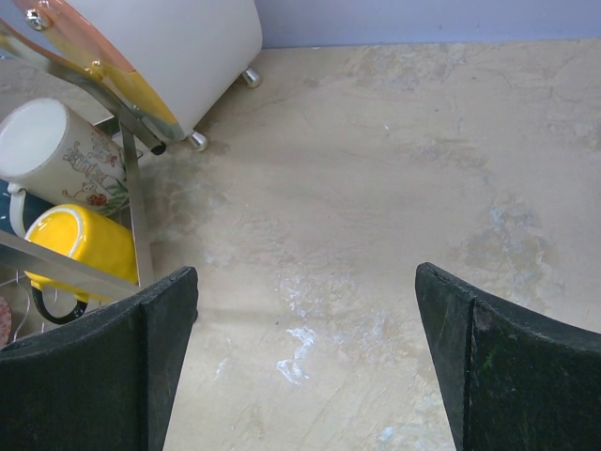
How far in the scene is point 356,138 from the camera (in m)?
0.483

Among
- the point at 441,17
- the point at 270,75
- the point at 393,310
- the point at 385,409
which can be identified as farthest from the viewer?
the point at 270,75

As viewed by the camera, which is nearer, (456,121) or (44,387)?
(44,387)

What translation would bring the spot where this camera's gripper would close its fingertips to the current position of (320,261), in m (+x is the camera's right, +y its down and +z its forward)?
(0.017, 0.021, 0.282)

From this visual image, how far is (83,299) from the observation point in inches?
15.80

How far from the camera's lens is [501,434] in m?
0.085

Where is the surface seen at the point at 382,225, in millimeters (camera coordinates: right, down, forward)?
(89, -6, 431)

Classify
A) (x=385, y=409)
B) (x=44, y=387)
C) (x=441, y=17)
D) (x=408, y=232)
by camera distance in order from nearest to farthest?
(x=44, y=387)
(x=385, y=409)
(x=408, y=232)
(x=441, y=17)

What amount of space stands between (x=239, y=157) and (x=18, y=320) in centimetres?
33.9

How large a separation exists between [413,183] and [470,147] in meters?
0.082

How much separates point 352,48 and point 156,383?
0.547 m

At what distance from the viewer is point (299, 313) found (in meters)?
0.415

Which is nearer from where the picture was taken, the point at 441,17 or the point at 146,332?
the point at 146,332

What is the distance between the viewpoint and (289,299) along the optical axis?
0.424m

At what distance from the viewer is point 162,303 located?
0.115 meters

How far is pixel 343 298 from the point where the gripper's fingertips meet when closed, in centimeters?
27.1

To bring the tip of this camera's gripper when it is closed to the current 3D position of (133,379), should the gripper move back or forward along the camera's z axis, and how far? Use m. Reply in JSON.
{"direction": "back", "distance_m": 0.054}

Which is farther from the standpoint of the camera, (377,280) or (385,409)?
(377,280)

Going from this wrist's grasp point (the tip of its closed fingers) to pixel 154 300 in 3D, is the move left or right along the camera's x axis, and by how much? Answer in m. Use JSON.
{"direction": "left", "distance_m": 0.044}

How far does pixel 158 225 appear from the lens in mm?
500

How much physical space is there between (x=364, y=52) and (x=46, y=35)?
39.1cm

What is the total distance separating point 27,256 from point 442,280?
0.257 metres

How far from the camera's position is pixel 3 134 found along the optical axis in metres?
0.390

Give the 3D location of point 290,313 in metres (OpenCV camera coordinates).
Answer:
(-0.018, 0.094, 0.417)

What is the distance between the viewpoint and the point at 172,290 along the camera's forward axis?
4.85 inches

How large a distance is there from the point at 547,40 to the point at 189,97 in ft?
1.516

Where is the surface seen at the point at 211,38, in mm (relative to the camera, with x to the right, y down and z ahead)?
(-107, -217, 412)
